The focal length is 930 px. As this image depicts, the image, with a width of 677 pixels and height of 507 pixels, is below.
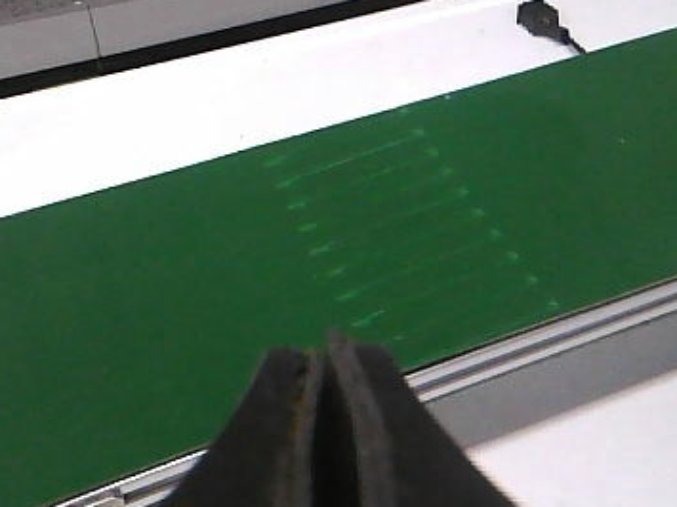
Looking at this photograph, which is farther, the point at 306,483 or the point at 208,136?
the point at 208,136

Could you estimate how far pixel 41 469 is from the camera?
33.8 centimetres

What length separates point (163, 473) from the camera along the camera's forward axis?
0.338 m

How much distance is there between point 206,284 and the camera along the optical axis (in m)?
0.394

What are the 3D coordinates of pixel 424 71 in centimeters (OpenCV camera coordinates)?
(5.6, -11.8, 60.3)

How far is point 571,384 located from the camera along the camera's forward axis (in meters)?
0.415

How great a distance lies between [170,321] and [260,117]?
22.3cm

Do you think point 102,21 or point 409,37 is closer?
point 102,21

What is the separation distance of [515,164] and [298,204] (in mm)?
104

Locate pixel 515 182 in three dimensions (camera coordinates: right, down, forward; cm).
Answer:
(8.2, -3.3, 43.1)

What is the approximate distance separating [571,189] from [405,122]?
87 mm

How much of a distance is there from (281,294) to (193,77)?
26.1 cm

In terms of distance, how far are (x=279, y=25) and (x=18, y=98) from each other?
179mm

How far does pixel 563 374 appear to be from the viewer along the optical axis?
0.406 metres

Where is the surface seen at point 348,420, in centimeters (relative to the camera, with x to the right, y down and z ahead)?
(0.1, 1.8, 10.2)

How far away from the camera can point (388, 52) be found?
61.8cm

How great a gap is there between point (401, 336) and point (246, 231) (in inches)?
3.45

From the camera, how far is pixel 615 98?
1.542ft

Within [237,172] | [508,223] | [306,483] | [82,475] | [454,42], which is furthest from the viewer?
[454,42]

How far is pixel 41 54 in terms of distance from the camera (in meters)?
0.585

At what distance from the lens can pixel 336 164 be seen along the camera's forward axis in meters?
0.442

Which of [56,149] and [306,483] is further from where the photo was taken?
[56,149]

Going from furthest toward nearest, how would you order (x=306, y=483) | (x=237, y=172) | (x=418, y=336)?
1. (x=237, y=172)
2. (x=418, y=336)
3. (x=306, y=483)
